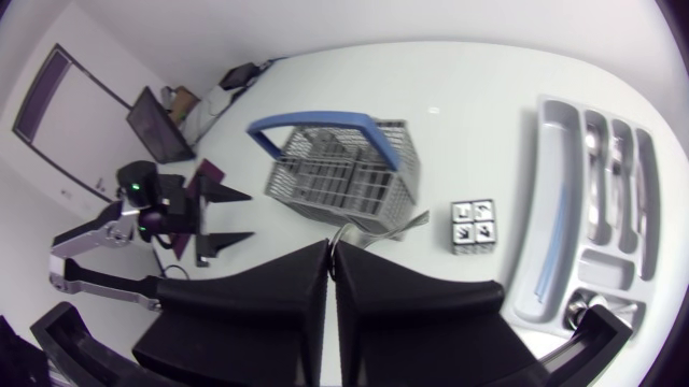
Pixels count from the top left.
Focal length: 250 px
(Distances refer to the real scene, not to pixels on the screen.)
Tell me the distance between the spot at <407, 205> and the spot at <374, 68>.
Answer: 17.1 inches
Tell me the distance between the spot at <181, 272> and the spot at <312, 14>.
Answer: 37.2 inches
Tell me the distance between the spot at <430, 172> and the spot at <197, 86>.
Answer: 81.9 inches
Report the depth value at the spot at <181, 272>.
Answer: 25.0 inches
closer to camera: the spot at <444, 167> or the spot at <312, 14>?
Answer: the spot at <444, 167>
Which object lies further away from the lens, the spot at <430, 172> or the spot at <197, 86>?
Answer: the spot at <197, 86>
